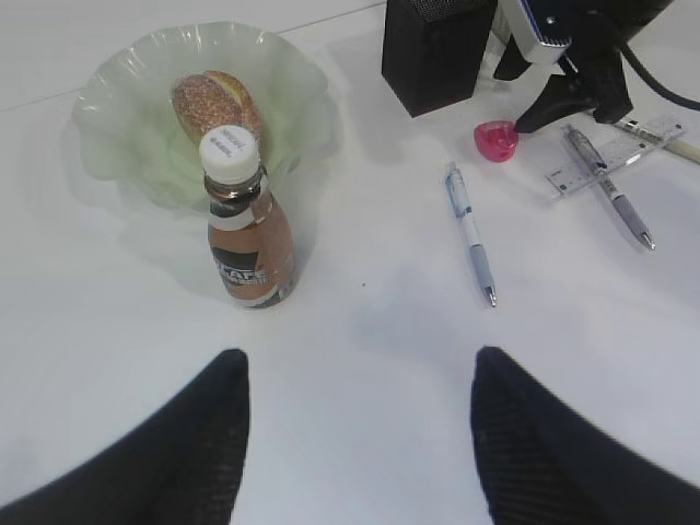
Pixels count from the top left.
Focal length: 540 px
Q1. Suppose a bug flipped the camera feed horizontally. Would the pink sharpener then show up to the left or right of the bottle located at 248,226?
A1. left

Q2. Which arrow key, left or right, moves a cursor on this image from the bottle located at 248,226 toward the pink sharpener?
A2. right

Q3. Rebuilding this photo as paper cutout layers, should the pink sharpener be placed in front of the bottle located at 248,226?
A3. no

Q4. If you stood in front of the camera looking at it, would the wavy green plate located at 135,141 be on your left?
A4. no

Q5. Adding atmospheric haze in post, where far objects fade toward gray, which of the pink sharpener or the bottle located at 248,226 would keep more of its original color?
A5. the bottle

